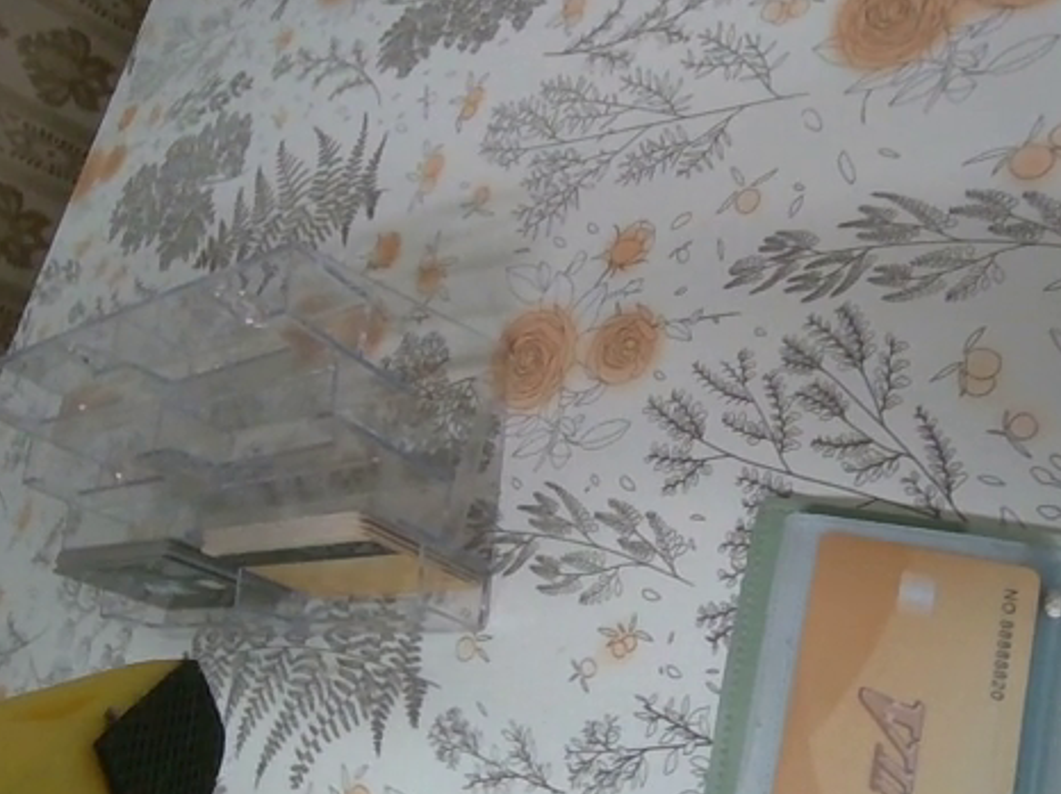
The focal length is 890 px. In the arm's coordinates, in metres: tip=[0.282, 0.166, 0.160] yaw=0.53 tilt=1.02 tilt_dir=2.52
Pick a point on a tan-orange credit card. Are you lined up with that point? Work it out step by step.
Tan-orange credit card: at (902, 729)
Where the gripper would land if lowered vertically: (993, 739)
Gap right in the picture ≈ -0.020 m
Gap up in the picture ≈ 0.004 m
Picture right, in the arm's axes = (cos(yaw), sin(yaw)) = (cos(0.53), sin(0.53)) = (0.863, 0.506)
Picture up, in the arm's axes = (-sin(yaw), cos(yaw)) = (-0.506, 0.863)
Move = gap right · picture right + gap up · picture up = -0.020 · (0.863, 0.506) + 0.004 · (-0.506, 0.863) = (-0.019, -0.007) m
New position = tip + move = (0.282, 0.166) + (-0.019, -0.007) = (0.263, 0.159) m
Length of the move = √((-0.019)² + (-0.007)²) = 0.02025 m
Lined up (within 0.02 m)? 0.02025 ≥ 0.02, so no
